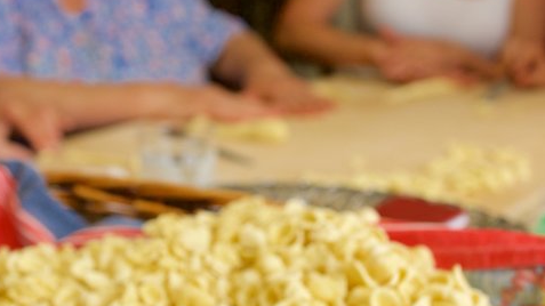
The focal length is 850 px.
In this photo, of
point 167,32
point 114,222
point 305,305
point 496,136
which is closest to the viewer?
point 305,305

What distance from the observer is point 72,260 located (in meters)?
0.60

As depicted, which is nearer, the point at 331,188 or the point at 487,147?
the point at 331,188

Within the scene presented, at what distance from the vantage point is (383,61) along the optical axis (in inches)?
73.8

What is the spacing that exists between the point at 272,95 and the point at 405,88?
0.26 metres

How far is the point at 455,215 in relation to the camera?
69cm

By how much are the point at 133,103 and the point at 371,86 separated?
20.6 inches

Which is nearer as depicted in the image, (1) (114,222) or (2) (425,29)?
(1) (114,222)

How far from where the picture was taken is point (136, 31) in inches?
75.8

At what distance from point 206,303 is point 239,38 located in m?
1.57

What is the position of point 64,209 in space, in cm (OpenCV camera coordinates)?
(-18, 5, 73)

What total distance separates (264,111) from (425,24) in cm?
96

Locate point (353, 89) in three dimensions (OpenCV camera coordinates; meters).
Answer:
(0.16, -0.13, 1.71)

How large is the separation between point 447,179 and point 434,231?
475mm

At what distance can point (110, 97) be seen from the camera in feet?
5.03

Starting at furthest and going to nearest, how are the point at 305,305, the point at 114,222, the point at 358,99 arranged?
the point at 358,99, the point at 114,222, the point at 305,305

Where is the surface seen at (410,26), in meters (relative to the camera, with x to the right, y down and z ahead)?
(0.37, -0.34, 2.29)

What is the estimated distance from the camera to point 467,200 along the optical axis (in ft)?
3.34

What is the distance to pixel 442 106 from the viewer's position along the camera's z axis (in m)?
1.54

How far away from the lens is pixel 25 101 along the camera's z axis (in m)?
1.54

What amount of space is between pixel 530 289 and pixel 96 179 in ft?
1.26

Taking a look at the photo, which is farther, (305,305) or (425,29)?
(425,29)

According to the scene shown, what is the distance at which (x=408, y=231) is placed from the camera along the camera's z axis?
0.60m
